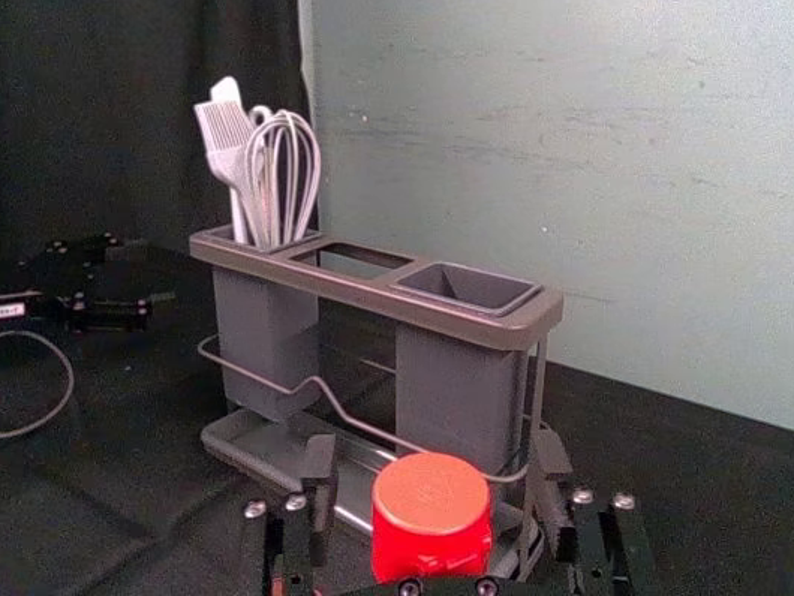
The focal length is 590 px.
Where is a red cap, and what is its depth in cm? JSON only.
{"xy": [432, 514], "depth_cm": 13.5}
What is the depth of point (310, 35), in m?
1.00
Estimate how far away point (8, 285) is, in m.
0.42
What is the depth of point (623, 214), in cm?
78.5
